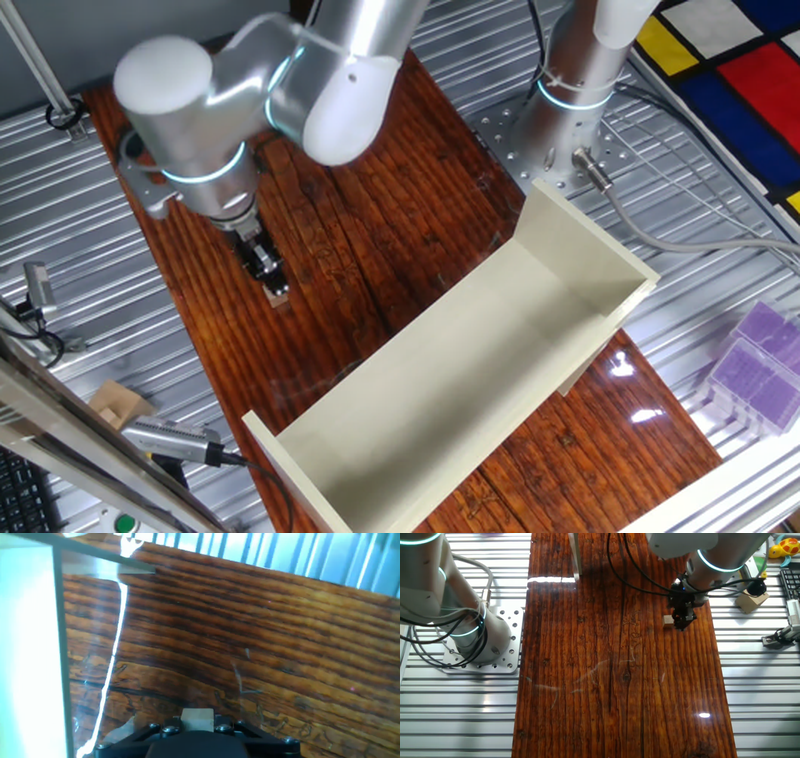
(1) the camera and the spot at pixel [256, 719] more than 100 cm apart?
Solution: nope
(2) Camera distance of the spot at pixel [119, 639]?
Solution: It's roughly 60.7 cm from the lens.
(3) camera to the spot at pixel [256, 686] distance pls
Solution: Close to 56.5 cm.
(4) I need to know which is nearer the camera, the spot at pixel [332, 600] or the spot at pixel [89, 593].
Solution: It's the spot at pixel [332, 600].
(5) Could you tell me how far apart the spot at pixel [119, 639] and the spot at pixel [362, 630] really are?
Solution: 47.4 cm or so.
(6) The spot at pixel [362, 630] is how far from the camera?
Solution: 50.8 cm.
